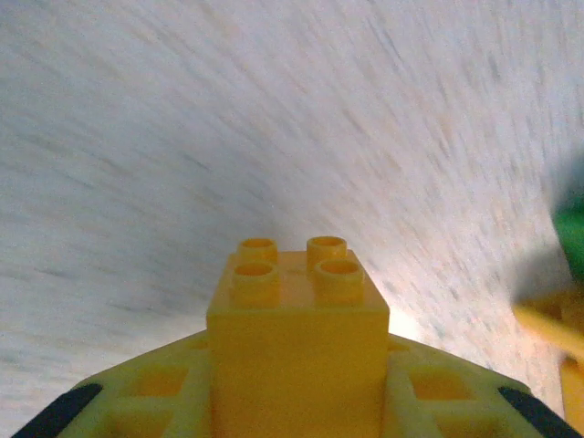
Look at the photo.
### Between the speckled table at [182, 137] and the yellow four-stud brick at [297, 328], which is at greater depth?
the speckled table

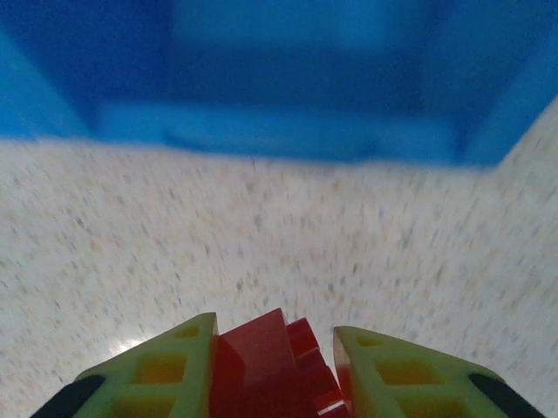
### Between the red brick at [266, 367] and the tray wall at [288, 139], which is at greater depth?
the tray wall

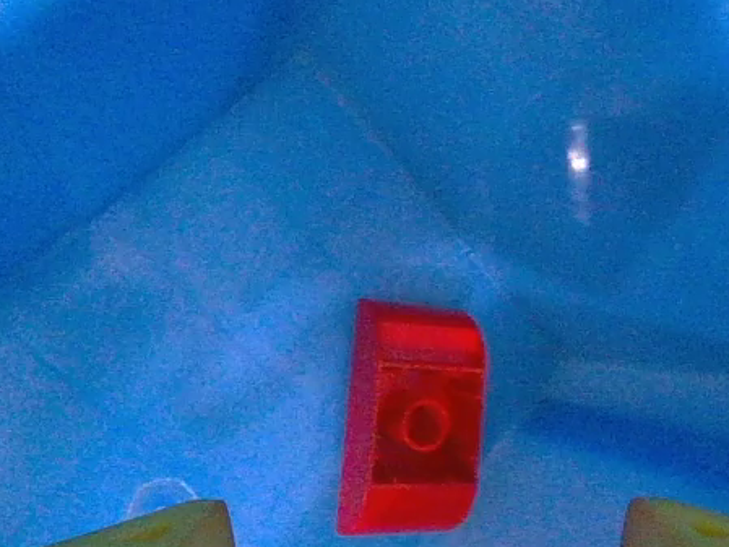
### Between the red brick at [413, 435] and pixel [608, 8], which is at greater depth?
the red brick at [413, 435]

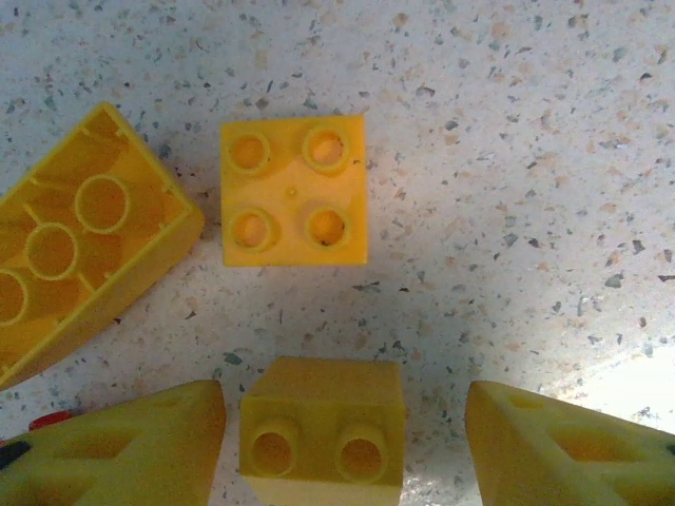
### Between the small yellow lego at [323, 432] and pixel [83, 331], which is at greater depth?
pixel [83, 331]

